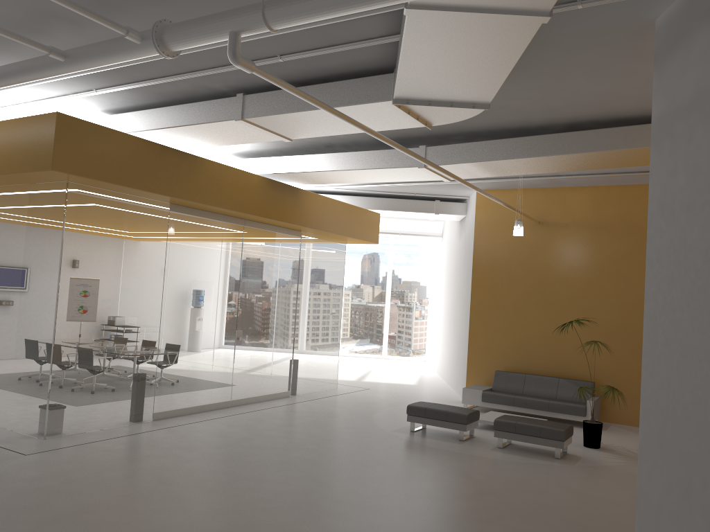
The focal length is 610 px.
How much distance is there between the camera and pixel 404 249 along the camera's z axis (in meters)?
21.2

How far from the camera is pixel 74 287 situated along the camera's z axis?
8.01 metres

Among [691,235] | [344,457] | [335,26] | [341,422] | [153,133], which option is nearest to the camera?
[691,235]

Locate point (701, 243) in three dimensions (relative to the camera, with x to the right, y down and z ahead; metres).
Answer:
(2.37, -0.15, 4.21)

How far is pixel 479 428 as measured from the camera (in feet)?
33.5

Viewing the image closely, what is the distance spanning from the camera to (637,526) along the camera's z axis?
488cm

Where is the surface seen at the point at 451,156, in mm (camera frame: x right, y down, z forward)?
(1376, -1575, 8810)

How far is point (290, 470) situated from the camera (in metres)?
7.07

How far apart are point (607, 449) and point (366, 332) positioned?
12.3 metres

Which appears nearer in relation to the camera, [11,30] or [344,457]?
[11,30]

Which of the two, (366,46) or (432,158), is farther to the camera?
(432,158)

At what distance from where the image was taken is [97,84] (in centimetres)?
776

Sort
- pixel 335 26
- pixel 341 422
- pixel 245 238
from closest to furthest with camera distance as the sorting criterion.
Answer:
pixel 335 26, pixel 341 422, pixel 245 238

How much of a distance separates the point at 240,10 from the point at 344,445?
19.2 ft

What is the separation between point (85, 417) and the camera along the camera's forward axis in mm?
8209

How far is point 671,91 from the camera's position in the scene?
4772 millimetres

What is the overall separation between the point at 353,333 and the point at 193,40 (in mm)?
16806

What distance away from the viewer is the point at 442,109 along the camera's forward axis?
21.7ft

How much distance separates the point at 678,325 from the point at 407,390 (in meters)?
9.95

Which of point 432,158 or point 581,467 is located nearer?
point 581,467

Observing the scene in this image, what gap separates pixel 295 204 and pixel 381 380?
6029 millimetres

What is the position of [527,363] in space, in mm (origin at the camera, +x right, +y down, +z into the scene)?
(3476, 1958, 12356)

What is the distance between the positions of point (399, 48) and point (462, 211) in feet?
30.2
